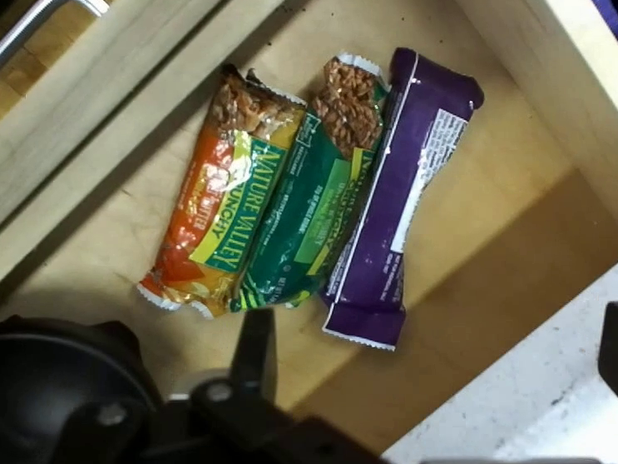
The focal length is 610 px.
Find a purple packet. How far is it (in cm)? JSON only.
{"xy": [436, 97], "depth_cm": 28.3}
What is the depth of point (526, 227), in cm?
33.6
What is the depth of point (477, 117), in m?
0.311
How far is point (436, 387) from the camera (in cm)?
36.4
